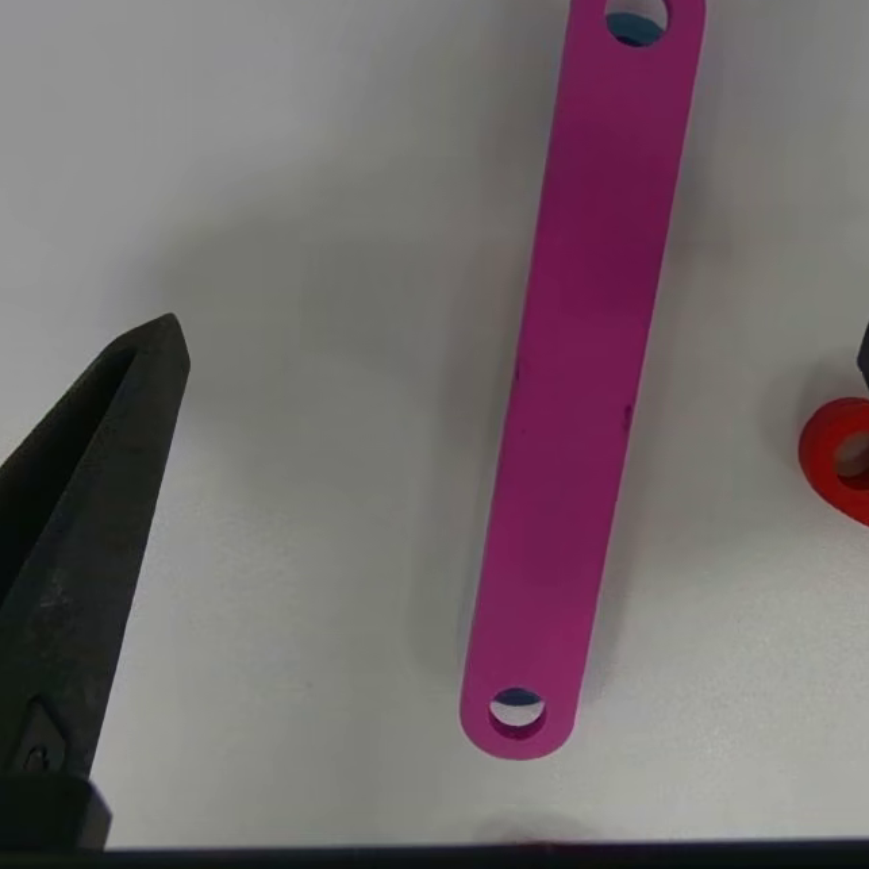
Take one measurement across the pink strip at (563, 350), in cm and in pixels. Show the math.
Actual size ≈ 2.0 cm
Edges: (519, 344), (642, 363)
Apparent size = √((642 - 519)² + (363 - 344)²) = 124 px
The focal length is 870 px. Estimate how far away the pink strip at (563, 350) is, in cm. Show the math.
Distance = focal length × actual size / apparent size = 870 × 2.0 / 124 = 14.0 cm
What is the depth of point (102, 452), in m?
0.092
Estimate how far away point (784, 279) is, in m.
0.147
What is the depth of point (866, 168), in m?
0.144
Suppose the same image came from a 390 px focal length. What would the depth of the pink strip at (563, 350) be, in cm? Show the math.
Distance = focal length × actual size / apparent size = 390 × 2.0 / 124 = 6.3 cm
